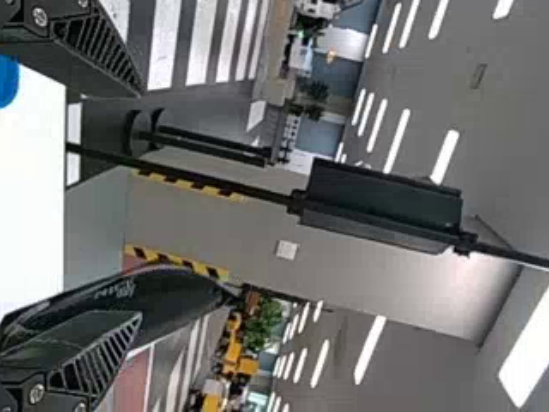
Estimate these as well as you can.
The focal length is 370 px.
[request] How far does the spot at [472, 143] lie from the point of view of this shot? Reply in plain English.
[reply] The distance between the lens and the spot at [472, 143] is 354 cm.
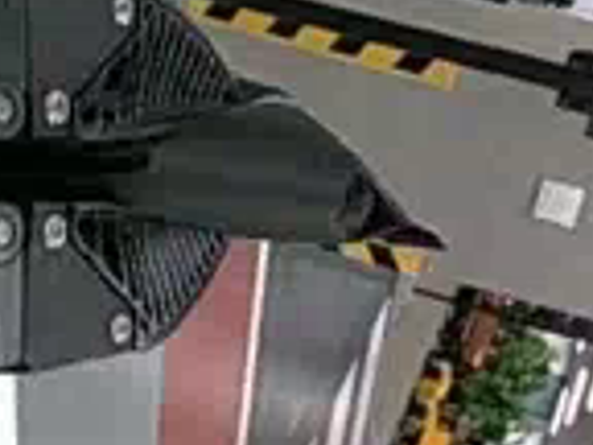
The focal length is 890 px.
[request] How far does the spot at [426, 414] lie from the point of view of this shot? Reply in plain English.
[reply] The distance between the lens and the spot at [426, 414] is 909 cm.
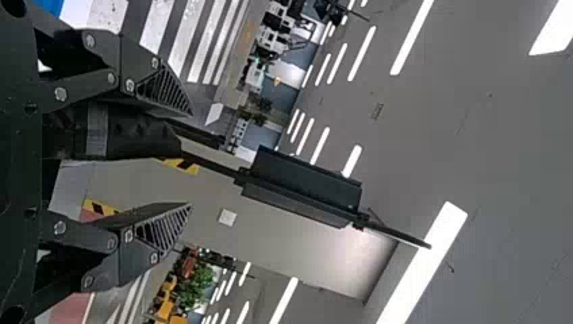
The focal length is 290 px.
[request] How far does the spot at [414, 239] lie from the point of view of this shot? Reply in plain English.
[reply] The distance between the lens and the spot at [414, 239] is 184 cm.
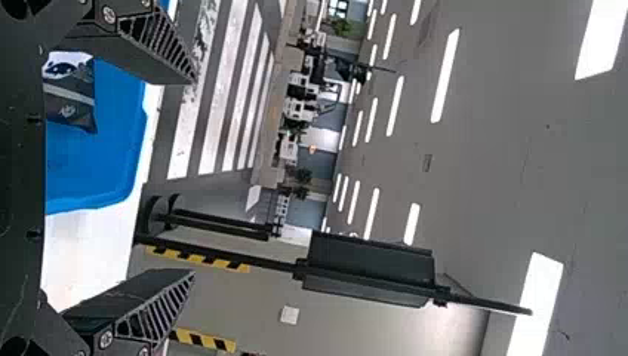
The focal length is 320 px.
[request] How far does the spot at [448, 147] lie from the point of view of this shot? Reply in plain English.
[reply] The distance between the lens and the spot at [448, 147] is 376 cm.
